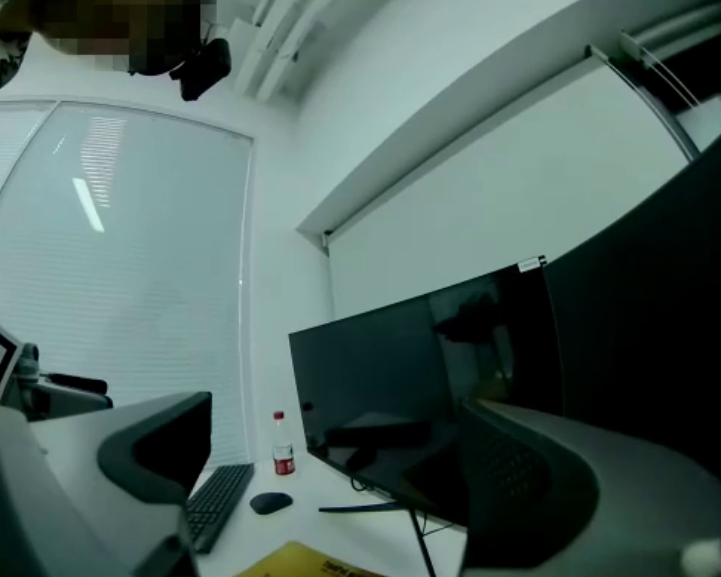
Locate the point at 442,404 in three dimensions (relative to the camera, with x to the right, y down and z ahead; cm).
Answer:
(11.5, 15.5, 28.1)

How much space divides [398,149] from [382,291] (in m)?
0.504

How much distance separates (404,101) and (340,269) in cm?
70.9

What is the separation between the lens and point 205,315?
0.717 m

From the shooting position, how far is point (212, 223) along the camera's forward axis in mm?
829

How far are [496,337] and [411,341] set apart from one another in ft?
0.391

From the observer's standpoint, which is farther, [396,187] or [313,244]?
[313,244]

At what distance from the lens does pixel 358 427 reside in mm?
403

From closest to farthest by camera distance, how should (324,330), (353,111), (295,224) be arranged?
(324,330), (353,111), (295,224)

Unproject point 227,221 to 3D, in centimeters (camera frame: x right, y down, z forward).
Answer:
(-58.6, -30.6, 87.6)

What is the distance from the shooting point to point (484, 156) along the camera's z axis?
1.880 ft

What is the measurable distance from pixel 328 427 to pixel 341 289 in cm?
62.6

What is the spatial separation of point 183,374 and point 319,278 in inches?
28.64

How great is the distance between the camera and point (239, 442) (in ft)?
2.147

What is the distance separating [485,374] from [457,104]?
717 millimetres

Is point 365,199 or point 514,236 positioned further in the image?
point 365,199

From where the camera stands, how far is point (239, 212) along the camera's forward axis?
927 millimetres

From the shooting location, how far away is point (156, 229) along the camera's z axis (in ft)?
2.152

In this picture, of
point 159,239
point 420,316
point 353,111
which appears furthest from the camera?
point 353,111

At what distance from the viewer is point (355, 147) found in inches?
30.73

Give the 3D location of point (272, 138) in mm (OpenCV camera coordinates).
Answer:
(-512, -925, 1158)

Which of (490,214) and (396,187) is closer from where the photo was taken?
(490,214)

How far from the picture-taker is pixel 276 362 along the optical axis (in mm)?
827
